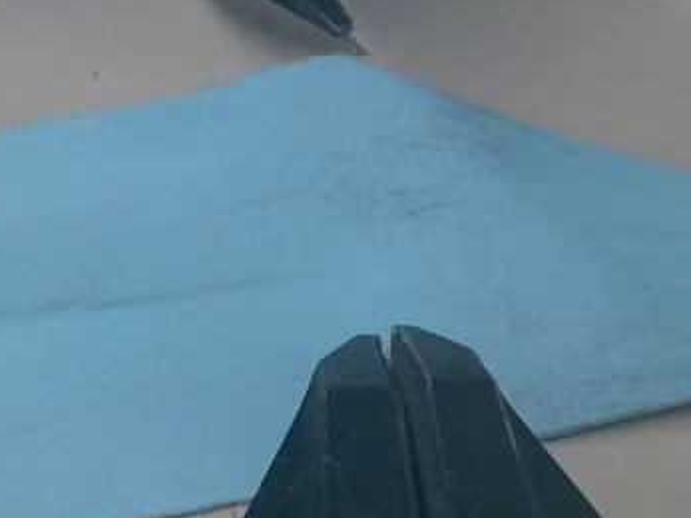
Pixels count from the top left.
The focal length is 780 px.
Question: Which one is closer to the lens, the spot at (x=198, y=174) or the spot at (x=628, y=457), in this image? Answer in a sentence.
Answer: The spot at (x=628, y=457) is closer.

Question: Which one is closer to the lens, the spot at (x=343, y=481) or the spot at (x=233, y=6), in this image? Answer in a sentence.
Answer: The spot at (x=343, y=481) is closer.

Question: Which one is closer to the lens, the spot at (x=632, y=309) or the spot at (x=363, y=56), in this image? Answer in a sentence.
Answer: The spot at (x=632, y=309) is closer.

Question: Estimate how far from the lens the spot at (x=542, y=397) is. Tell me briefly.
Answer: Depth: 9.9 cm.

